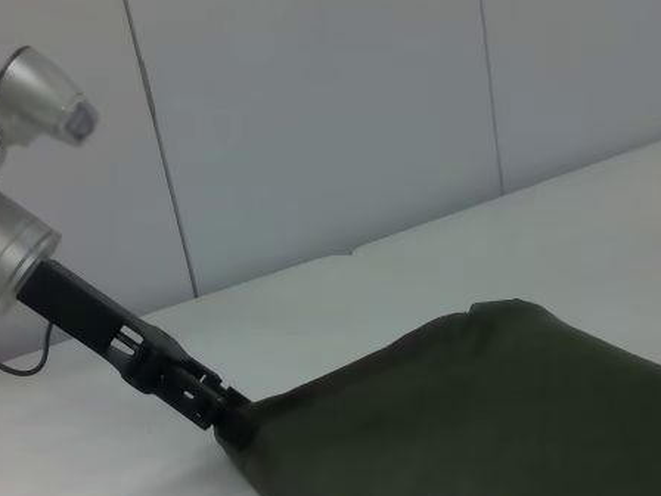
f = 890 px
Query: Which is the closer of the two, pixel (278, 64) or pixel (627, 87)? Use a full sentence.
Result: Weighing pixel (278, 64) against pixel (627, 87) for camera distance, the nearer is pixel (278, 64).
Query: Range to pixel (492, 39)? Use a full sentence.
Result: The camera's distance to pixel (492, 39) comes out to 996 millimetres.
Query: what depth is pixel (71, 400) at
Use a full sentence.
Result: From the look of it, pixel (71, 400) is 673 millimetres from the camera.
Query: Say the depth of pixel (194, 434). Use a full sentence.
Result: The z-distance from the camera to pixel (194, 434) is 578 millimetres.
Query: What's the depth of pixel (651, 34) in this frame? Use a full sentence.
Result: Pixel (651, 34) appears at a camera distance of 1094 millimetres.
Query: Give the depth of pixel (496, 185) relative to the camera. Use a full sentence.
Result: The distance from the camera to pixel (496, 185) is 1034 millimetres.
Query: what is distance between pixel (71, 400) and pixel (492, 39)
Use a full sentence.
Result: distance from pixel (71, 400) to pixel (492, 39) is roughly 601 millimetres
